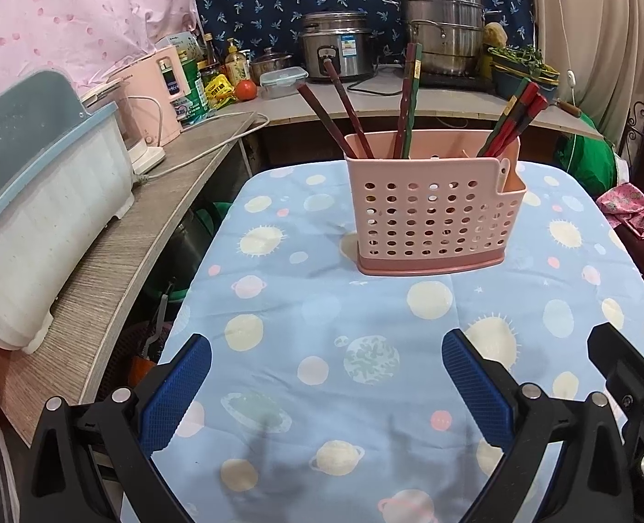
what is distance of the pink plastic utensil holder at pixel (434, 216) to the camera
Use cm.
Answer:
25.3 cm
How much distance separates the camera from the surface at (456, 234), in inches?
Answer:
10.6 in
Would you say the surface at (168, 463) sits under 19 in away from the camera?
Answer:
yes
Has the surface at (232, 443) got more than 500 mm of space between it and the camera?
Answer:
no
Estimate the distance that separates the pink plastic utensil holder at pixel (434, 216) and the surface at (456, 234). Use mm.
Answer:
39 mm
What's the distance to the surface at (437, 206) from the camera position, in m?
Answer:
0.245 m
